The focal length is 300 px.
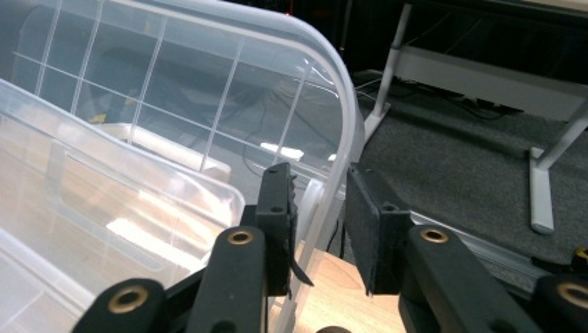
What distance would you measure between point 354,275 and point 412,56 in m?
1.232

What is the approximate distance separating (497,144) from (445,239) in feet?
5.430

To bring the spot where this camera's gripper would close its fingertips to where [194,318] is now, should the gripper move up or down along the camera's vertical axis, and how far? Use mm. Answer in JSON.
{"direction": "down", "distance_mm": 18}

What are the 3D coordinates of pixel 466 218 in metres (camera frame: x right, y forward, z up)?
(0.653, 1.131, -0.197)

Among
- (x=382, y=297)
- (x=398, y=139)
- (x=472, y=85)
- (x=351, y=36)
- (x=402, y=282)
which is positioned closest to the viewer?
(x=402, y=282)

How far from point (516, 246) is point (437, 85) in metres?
0.707

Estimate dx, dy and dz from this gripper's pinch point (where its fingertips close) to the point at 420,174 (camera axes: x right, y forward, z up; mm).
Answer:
(534, 1169, -27)

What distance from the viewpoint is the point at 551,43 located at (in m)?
1.240

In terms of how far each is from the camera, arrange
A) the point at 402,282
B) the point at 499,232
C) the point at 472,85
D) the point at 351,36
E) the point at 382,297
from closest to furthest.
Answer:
the point at 402,282 < the point at 382,297 < the point at 499,232 < the point at 472,85 < the point at 351,36

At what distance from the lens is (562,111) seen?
1.157 metres

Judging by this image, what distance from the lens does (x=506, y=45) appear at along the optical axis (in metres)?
1.301

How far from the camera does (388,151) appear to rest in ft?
4.498

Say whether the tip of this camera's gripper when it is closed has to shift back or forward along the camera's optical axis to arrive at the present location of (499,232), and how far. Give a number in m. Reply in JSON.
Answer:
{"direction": "forward", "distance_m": 0.978}

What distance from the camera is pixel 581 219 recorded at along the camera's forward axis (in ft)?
3.737

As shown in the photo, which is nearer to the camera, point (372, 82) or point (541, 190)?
point (541, 190)

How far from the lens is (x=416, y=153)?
4.499 feet

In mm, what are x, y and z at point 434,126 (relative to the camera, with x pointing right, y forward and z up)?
(709, 1509, 198)

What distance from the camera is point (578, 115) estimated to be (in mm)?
1126

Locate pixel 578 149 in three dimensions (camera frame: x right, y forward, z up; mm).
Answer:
(1356, 1423, 81)

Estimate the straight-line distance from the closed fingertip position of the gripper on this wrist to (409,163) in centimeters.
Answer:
131.6

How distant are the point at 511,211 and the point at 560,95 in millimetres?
471

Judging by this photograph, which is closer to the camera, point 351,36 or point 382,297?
point 382,297

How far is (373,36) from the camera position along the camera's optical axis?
1.640 metres

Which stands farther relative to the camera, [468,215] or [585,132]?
[585,132]

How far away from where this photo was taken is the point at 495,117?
1.578 meters

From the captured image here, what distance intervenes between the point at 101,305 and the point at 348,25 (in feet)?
5.996

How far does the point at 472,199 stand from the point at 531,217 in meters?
0.203
